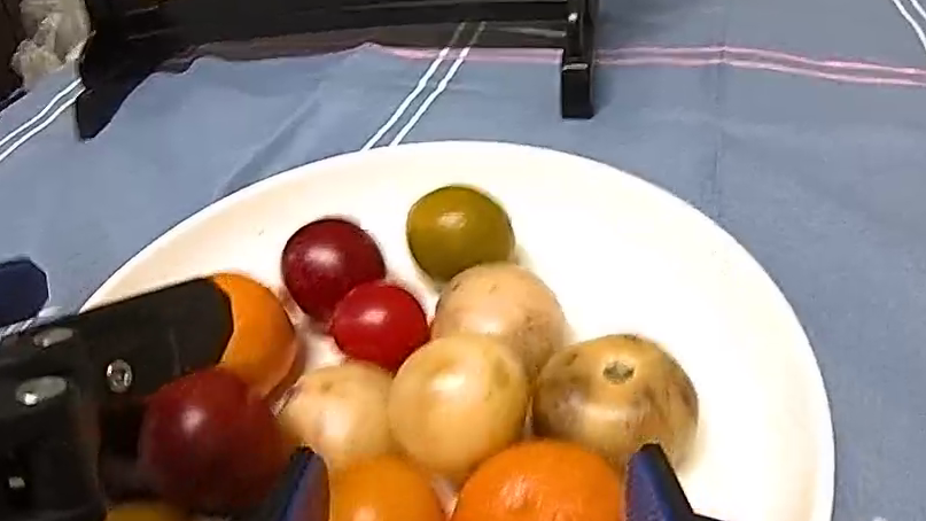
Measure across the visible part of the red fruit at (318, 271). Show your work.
Physical size ≈ 3.3 cm
Edges: (290, 295), (366, 233)
Size in pixels = sqrt((366 - 290)^2 + (295 - 233)^2) = 98 px
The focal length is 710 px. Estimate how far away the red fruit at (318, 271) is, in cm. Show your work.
Depth = focal length * physical size / size in pixels = 710 * 3.3 / 98 = 23.9 cm
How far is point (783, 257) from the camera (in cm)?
25.5
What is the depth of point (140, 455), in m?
0.171
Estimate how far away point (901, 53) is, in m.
0.350
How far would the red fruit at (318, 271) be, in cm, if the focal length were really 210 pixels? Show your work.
Depth = focal length * physical size / size in pixels = 210 * 3.3 / 98 = 7.1 cm
